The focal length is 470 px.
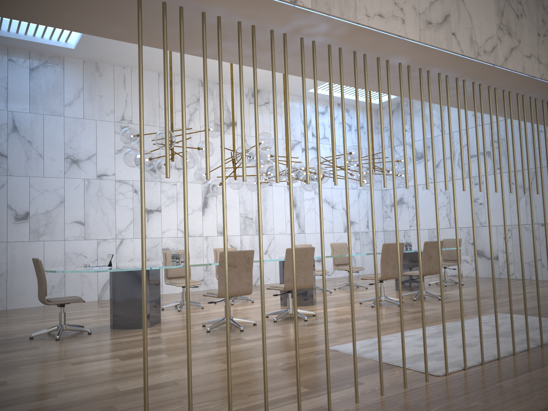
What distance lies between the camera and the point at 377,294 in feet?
11.0

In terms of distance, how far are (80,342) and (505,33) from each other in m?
5.44

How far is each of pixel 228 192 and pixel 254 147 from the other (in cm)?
141

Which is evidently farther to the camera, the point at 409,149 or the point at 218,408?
the point at 409,149

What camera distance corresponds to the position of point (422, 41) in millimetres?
3447

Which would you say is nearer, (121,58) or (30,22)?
(30,22)

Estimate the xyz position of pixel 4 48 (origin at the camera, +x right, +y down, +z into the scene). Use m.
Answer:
(-5.17, -3.00, 9.10)

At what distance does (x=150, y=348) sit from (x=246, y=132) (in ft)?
25.3

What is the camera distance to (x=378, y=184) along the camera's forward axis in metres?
14.4

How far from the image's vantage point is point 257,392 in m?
3.49

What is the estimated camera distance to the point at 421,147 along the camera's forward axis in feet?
43.5

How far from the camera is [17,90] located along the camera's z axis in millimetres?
9172

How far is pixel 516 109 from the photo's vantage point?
5438mm

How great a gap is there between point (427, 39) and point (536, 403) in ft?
8.50

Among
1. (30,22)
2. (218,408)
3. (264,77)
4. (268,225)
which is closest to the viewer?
(30,22)

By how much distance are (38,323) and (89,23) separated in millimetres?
5522

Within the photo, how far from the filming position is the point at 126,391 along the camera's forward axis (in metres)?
3.62

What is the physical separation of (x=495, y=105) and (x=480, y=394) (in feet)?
8.50

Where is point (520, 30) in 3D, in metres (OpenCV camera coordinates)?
(2.20, -1.56, 4.23)

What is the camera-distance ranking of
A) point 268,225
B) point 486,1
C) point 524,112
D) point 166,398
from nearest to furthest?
1. point 166,398
2. point 486,1
3. point 524,112
4. point 268,225

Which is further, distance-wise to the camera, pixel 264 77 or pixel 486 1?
pixel 264 77

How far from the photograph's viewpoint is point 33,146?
9251 millimetres

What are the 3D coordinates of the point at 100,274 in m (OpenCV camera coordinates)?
(-3.56, 1.41, 9.75)
